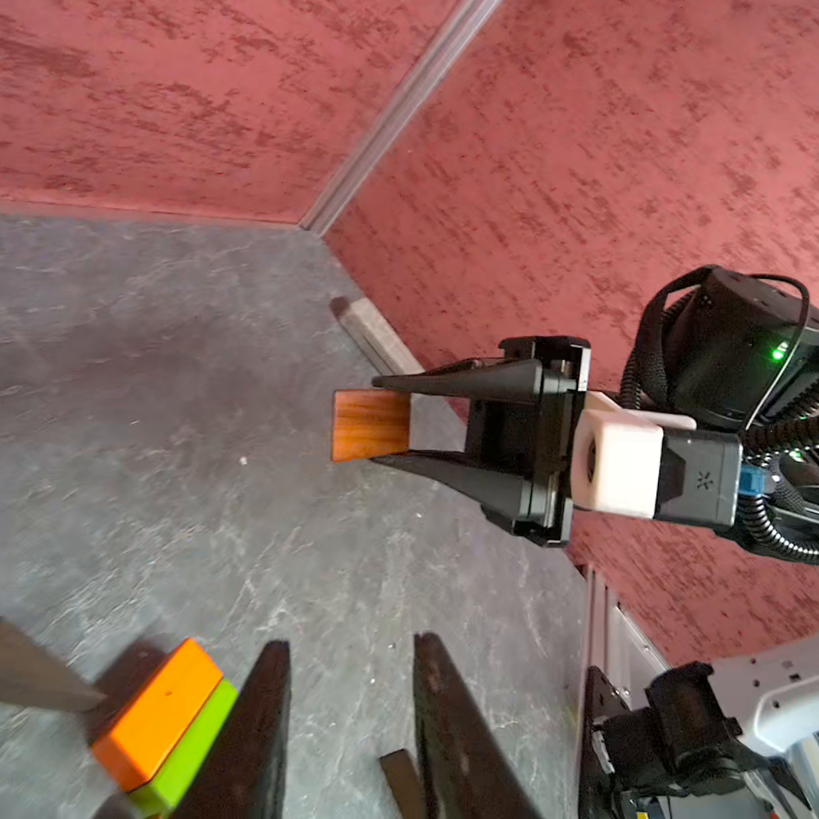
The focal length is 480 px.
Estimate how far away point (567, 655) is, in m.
0.602
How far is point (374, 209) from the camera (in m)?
0.847
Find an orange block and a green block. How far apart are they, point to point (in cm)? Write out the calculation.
Orange block: at (151, 725), depth ≈ 24.7 cm
Green block: at (174, 770), depth ≈ 24.3 cm
Offset in the image plane ≈ 2.3 cm
Depth offset = 24.7 − 24.3 = 0.4 cm
Total distance = √(offset in the image plane² + depth offset²) = √(2.3² + 0.4²) = 2.3 cm
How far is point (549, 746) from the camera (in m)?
0.485
